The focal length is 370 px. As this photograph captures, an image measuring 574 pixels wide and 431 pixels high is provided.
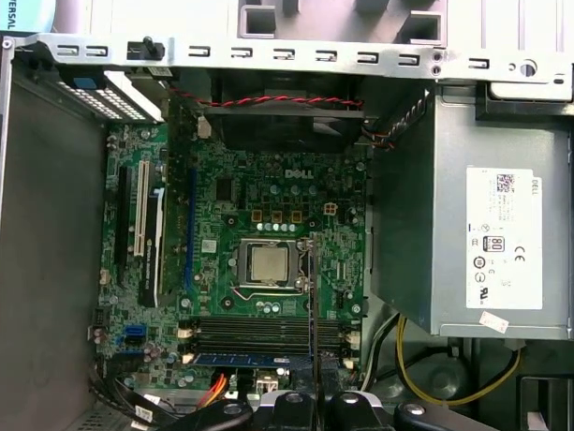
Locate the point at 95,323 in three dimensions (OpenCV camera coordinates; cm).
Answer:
(-17.0, 9.6, 32.8)

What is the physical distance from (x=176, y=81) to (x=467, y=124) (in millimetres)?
169

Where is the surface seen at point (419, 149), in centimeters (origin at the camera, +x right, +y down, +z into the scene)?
(8.3, -4.1, 23.1)

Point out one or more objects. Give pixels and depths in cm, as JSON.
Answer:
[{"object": "blue memory stick", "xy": [244, 359], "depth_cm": 32.3}, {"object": "green motherboard", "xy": [262, 203], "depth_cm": 34.7}, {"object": "processor", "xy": [270, 262], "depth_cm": 33.8}, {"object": "grey power supply", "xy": [479, 241], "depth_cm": 20.4}]

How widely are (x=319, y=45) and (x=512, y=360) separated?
0.852 ft

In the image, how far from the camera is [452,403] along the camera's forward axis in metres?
0.295

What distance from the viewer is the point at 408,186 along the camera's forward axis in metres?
0.250

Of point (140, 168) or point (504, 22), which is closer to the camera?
point (140, 168)

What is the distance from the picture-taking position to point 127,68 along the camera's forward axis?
7.99 inches

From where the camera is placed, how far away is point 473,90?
206mm

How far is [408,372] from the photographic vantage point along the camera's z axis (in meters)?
0.348

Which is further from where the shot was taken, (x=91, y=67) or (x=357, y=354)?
(x=357, y=354)

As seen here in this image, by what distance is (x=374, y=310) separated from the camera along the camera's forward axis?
352 millimetres

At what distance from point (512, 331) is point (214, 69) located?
214 mm

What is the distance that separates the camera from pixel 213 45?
0.193 m

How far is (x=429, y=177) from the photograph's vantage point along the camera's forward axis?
21.3 cm

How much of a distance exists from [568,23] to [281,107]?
363 millimetres
